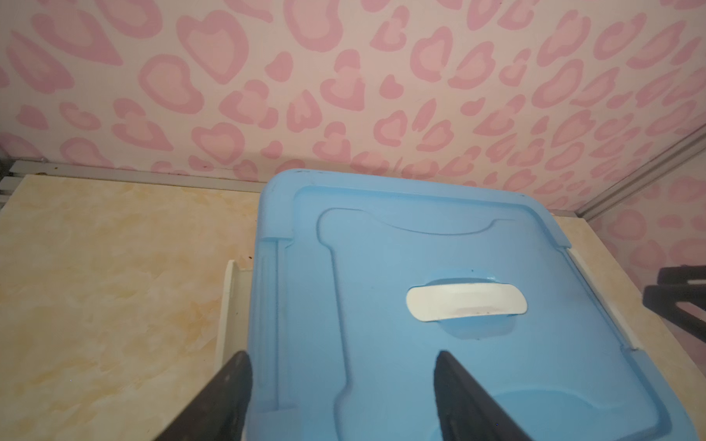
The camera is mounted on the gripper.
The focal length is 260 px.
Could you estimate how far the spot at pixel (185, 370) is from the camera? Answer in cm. The camera is 27.2 cm from the spot at pixel (185, 370).
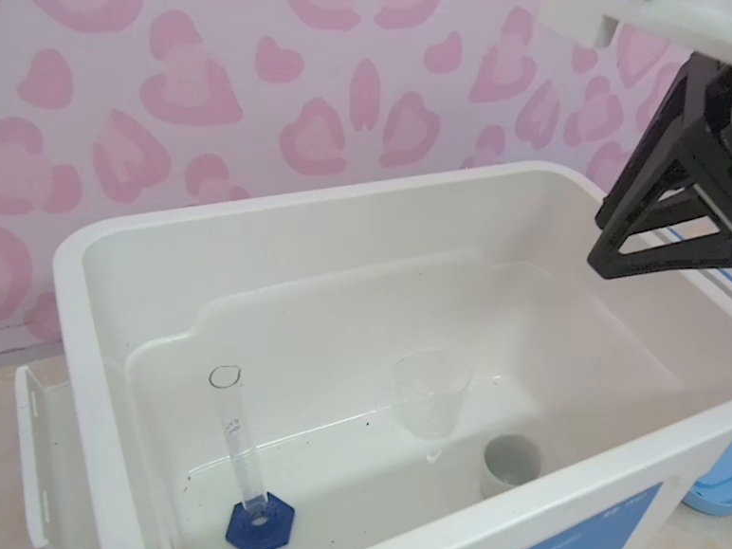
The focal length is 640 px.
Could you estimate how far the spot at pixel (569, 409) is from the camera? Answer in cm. The camera is 45.8 cm from the spot at pixel (569, 409).
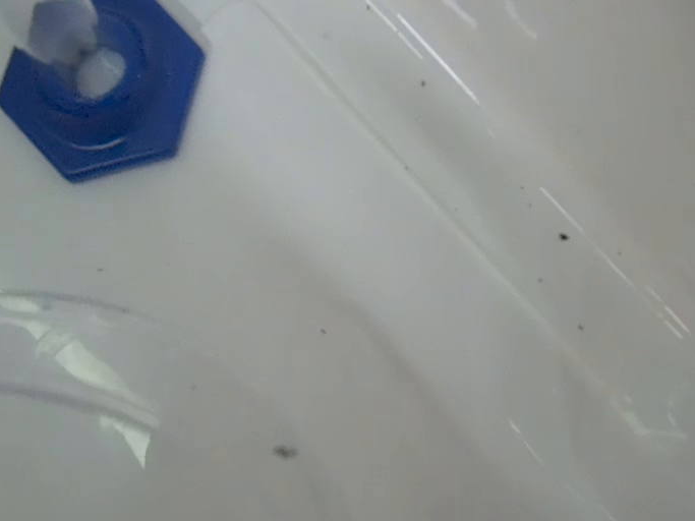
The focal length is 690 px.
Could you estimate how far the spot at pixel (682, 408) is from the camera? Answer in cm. The camera is 16.0 cm from the spot at pixel (682, 408).
